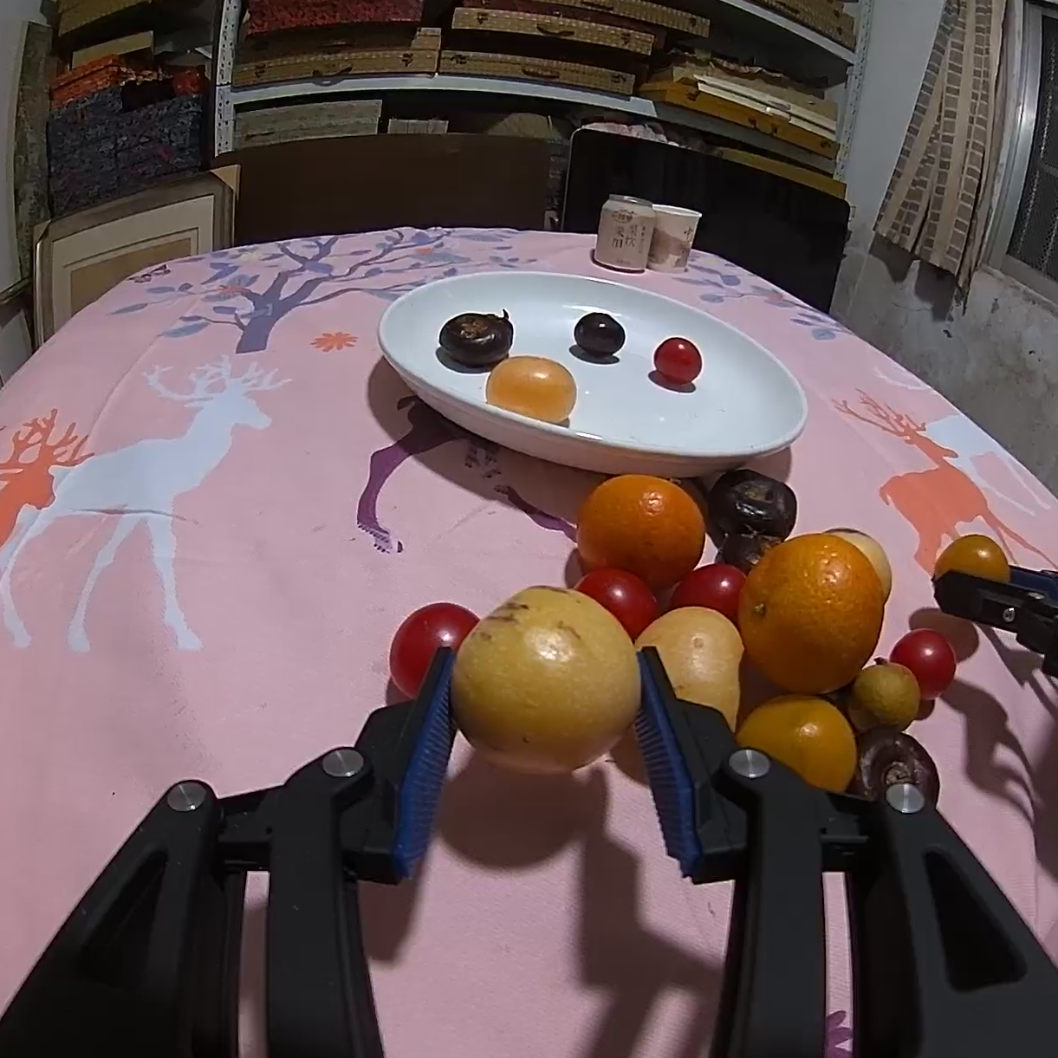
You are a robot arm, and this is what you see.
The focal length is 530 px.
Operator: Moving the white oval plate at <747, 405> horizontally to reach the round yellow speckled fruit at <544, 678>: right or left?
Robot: left
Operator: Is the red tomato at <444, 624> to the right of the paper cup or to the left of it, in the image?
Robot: left
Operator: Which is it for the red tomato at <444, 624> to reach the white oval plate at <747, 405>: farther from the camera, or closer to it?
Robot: farther
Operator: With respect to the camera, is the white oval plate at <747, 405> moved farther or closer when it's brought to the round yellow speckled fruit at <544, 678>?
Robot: closer
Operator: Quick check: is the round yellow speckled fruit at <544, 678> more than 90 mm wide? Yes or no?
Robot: no
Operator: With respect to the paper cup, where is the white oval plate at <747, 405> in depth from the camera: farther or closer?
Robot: closer
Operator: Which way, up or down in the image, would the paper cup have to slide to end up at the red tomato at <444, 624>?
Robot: down
